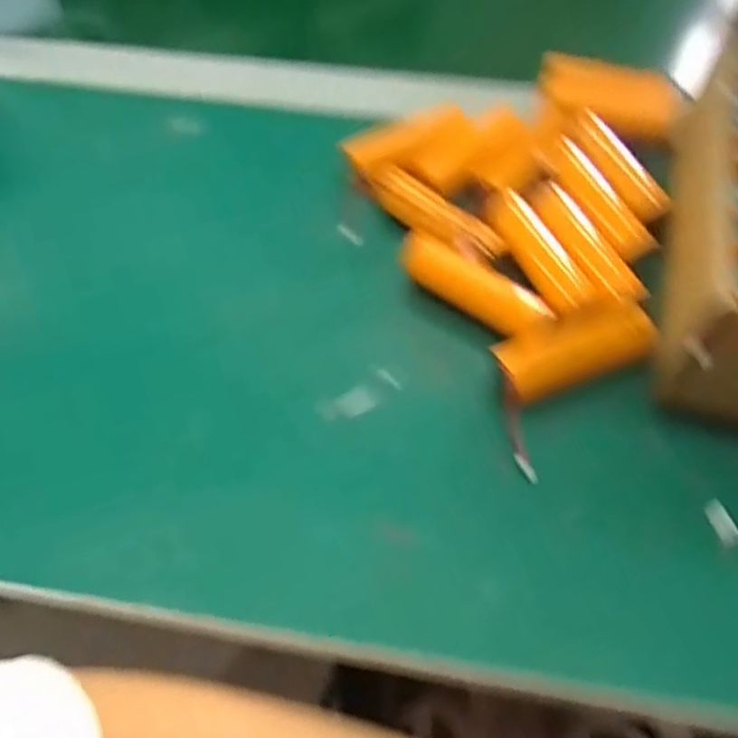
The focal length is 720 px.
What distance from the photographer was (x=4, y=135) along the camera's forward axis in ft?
1.384

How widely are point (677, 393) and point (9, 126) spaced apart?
39.5cm

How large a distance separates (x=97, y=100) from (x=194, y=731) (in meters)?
0.356

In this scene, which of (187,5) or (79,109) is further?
(187,5)

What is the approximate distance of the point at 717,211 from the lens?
0.981 ft

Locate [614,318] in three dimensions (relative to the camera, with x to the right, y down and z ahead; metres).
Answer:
(0.110, -0.022, 0.322)

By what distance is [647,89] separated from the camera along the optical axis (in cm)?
38.7

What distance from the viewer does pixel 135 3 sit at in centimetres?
70.1

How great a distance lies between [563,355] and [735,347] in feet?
0.229

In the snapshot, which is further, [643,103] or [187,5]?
[187,5]

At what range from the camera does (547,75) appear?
1.354 feet

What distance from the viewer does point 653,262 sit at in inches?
13.55

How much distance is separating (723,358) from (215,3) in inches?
25.54

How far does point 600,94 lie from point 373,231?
15.4 cm

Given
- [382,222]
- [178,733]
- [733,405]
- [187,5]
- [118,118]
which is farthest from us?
[187,5]

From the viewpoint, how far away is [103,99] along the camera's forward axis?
0.434 m

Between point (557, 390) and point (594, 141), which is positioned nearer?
point (557, 390)

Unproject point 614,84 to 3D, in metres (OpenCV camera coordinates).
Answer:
(0.135, -0.157, 0.397)

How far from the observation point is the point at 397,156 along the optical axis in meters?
0.384

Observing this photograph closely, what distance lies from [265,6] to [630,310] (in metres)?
0.584

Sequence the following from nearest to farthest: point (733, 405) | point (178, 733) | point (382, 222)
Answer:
point (178, 733), point (733, 405), point (382, 222)

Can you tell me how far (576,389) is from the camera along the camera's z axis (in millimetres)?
317

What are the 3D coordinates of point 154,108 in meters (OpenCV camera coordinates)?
(-0.128, -0.155, 0.429)
